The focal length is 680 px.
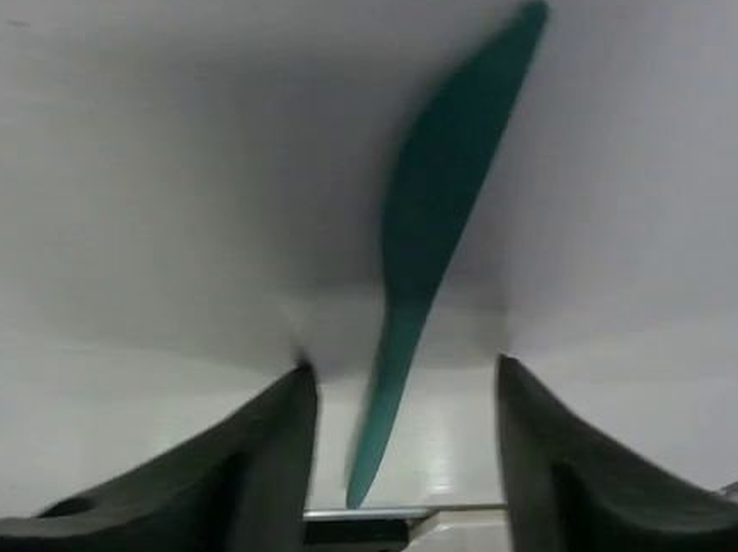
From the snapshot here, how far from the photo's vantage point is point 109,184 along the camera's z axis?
0.300 ft

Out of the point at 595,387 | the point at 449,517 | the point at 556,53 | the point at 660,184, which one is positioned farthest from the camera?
the point at 449,517

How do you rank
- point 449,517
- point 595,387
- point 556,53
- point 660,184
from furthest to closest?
point 449,517 → point 595,387 → point 660,184 → point 556,53

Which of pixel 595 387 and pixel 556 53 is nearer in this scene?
pixel 556 53

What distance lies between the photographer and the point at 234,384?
14.6 centimetres

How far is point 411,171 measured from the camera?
0.094 m

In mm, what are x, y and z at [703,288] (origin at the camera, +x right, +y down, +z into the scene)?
(68, 3, 132)

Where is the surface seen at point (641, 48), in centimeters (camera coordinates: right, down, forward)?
(3.3, -2.8, 7.9)

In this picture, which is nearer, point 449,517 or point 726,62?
point 726,62

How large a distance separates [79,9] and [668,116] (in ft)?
0.239

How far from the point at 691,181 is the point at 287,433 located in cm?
7.9

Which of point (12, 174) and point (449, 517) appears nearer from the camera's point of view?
point (12, 174)

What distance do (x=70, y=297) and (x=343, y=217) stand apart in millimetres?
47

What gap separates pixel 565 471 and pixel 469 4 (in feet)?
0.183

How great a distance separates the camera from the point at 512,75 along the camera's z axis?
0.266ft

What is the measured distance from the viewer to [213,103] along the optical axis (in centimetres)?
8.1

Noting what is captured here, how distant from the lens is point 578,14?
74 mm

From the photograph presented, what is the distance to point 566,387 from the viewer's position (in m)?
0.167

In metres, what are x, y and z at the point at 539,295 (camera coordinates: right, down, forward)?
(0.033, 0.004, 0.127)

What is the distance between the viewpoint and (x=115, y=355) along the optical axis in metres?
0.130

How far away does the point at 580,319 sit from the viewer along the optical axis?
13.7 cm

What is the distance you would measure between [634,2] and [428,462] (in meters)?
0.159

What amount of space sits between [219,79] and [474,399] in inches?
4.40
